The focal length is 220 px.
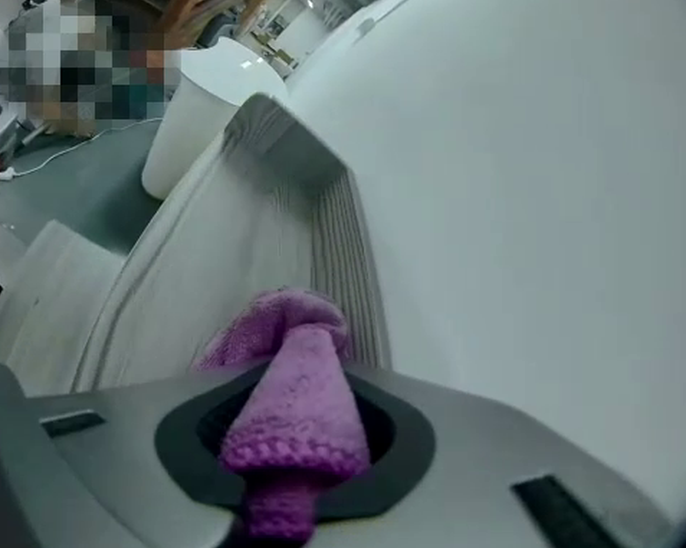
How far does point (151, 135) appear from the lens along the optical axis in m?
0.940

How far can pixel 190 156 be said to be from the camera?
2.610ft

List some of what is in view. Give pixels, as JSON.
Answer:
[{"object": "purple cloth", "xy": [275, 335]}]

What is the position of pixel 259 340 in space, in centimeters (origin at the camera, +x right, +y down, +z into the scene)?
(-3.5, 2.9, 8.7)

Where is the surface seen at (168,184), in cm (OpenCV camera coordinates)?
(-93.6, -46.5, 87.4)

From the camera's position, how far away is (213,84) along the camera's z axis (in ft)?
1.758

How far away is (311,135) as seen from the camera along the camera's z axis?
203 millimetres

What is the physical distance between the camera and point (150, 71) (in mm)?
669

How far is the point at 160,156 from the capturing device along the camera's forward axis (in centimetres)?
74.2

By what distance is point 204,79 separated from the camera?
50.6 centimetres

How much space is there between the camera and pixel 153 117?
0.972 metres
